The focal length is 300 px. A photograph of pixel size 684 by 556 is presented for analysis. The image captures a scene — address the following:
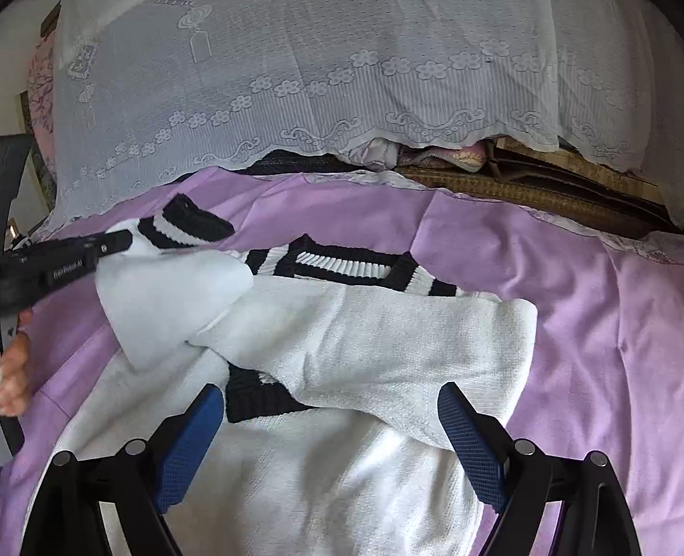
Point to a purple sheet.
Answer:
[594, 340]

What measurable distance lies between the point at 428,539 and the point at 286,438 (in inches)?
3.99

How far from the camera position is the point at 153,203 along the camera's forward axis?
19.69 inches

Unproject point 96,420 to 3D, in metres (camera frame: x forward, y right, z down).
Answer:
(0.153, -0.198, 0.108)

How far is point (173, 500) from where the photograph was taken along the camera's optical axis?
0.055m

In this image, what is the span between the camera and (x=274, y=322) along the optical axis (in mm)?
224

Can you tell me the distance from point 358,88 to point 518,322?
475mm

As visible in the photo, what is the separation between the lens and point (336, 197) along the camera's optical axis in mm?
414

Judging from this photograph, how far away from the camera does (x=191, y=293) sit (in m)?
0.221

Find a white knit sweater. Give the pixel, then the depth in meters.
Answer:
(330, 483), 0.130 meters

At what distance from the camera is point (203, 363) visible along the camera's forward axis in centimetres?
19.8

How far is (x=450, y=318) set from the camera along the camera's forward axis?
0.738 feet

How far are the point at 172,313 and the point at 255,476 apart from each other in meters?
0.147

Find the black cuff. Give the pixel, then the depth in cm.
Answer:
[258,404], 17.2 cm

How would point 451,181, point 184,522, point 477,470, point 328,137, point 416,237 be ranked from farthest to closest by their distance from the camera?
point 328,137 → point 451,181 → point 416,237 → point 184,522 → point 477,470

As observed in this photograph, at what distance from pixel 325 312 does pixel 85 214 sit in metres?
0.923

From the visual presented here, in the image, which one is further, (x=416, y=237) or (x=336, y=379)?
(x=416, y=237)

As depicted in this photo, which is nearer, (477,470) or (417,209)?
(477,470)

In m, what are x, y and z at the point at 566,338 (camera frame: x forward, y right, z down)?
(0.202, 0.200, 0.047)

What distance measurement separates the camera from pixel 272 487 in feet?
0.414
